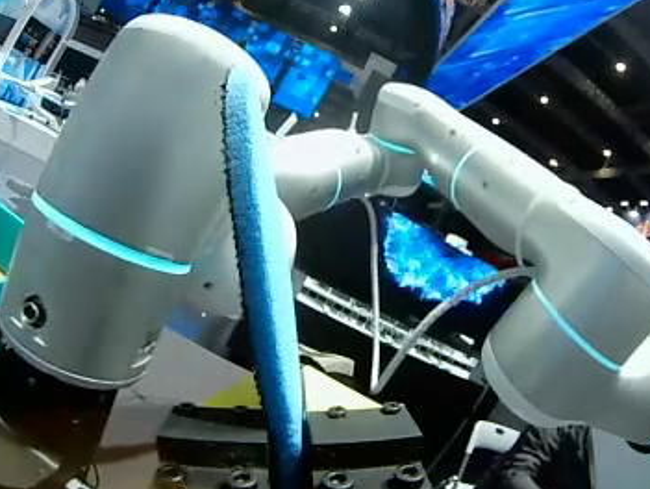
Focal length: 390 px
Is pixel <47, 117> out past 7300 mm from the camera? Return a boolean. False
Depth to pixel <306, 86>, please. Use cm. Close to 650.1 cm.
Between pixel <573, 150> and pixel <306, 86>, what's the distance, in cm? 500.1 cm
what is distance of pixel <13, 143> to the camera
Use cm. About 374.2 cm from the camera.
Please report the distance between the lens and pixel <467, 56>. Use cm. Its depth is about 453.6 cm.
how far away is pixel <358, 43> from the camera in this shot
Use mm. 6318 mm from the camera.
